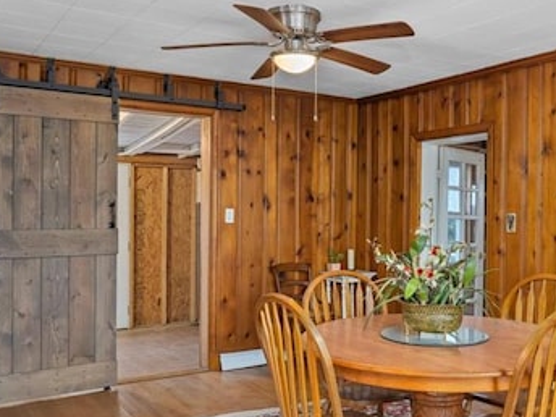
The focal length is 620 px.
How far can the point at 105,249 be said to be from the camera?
4773 mm

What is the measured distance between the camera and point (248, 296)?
17.5ft

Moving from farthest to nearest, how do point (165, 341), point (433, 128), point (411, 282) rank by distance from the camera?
point (165, 341) > point (433, 128) > point (411, 282)

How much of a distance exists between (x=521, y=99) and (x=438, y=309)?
2.21 m

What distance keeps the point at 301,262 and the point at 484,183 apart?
191cm

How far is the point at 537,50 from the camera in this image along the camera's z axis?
386 cm

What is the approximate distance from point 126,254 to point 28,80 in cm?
336

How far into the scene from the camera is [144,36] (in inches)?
155

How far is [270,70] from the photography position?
11.5ft

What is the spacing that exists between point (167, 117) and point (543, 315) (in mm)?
3692

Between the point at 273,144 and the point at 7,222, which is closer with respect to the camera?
the point at 7,222

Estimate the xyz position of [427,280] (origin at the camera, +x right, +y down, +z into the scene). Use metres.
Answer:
(0.64, 0.31, 2.57)

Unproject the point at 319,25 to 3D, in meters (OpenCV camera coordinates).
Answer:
(0.24, -1.02, 3.48)

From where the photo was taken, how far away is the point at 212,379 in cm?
487

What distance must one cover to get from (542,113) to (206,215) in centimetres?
276

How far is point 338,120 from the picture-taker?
5.76 m

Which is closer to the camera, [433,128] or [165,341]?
[433,128]

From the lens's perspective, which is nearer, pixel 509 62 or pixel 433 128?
pixel 509 62

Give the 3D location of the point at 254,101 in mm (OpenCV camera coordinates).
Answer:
(-185, -913, 5365)

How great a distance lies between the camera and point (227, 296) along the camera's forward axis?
5253mm

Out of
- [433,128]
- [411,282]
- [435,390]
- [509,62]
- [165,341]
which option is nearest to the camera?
[435,390]

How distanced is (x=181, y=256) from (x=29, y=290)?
3.36 m

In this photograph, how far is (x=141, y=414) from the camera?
4063 millimetres
